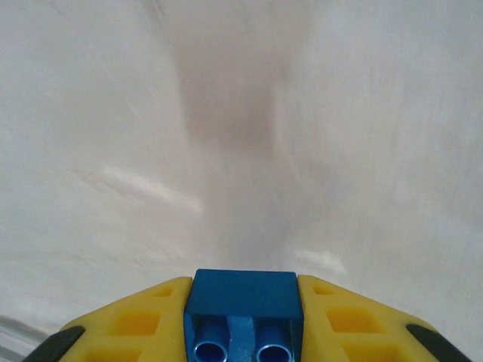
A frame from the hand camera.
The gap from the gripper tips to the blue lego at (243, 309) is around 22 millimeters.
